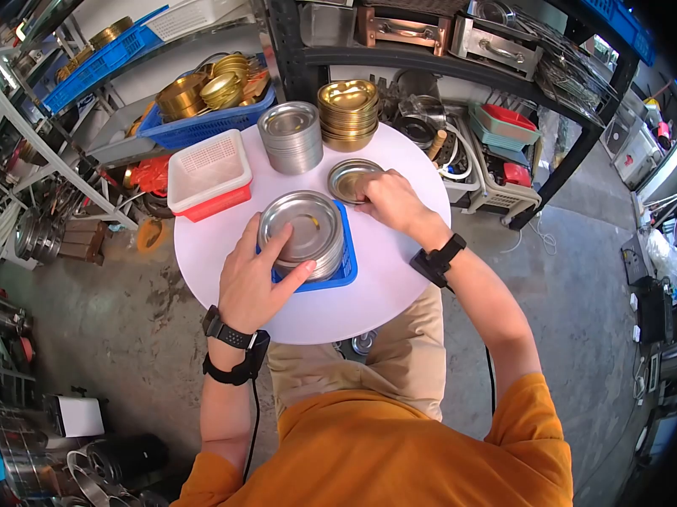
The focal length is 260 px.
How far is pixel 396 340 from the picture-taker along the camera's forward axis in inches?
22.82

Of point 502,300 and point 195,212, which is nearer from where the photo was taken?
point 502,300

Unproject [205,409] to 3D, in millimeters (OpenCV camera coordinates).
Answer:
(-188, 229, 290)

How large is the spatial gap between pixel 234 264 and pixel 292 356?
13.92 inches

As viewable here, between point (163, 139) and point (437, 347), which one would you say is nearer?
point (437, 347)

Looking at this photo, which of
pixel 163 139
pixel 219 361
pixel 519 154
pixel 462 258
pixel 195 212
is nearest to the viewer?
pixel 219 361

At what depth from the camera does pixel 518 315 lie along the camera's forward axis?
28.6 cm

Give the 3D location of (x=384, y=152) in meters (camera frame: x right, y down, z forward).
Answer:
(0.106, -0.226, 0.548)

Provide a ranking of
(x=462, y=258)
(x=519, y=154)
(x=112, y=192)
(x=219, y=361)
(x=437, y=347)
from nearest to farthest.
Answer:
(x=219, y=361) < (x=462, y=258) < (x=437, y=347) < (x=519, y=154) < (x=112, y=192)

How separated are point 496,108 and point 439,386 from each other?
110.3 cm

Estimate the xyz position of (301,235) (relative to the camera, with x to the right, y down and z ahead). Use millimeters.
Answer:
(-53, -25, 363)

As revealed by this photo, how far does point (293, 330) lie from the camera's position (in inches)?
15.97

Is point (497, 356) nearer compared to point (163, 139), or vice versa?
point (497, 356)

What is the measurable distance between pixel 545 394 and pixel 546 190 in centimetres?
120.7

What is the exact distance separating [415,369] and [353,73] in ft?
4.38

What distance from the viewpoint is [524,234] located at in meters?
1.21

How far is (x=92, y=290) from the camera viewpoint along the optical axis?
117.9 centimetres

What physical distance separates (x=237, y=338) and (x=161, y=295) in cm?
123.8

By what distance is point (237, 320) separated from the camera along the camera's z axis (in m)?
0.28

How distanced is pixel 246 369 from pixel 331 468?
0.566ft

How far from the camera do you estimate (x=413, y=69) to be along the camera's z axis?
2.731 feet

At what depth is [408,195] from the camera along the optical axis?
37.2cm

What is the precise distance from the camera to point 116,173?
1.10 meters
